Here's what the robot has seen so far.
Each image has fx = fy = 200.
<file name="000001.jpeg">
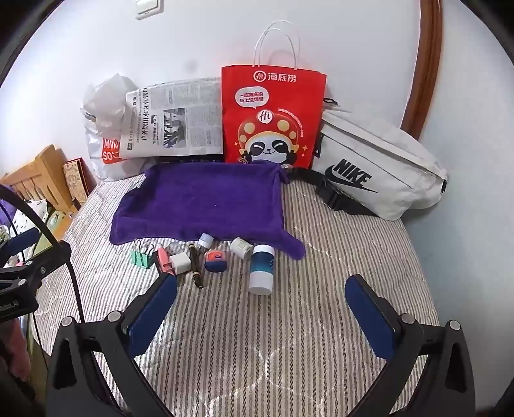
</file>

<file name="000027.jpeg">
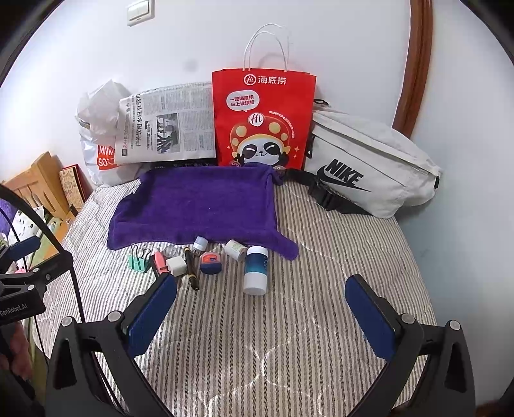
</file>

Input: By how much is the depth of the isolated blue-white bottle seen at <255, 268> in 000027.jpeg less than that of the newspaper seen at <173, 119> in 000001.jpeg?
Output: 119 millimetres
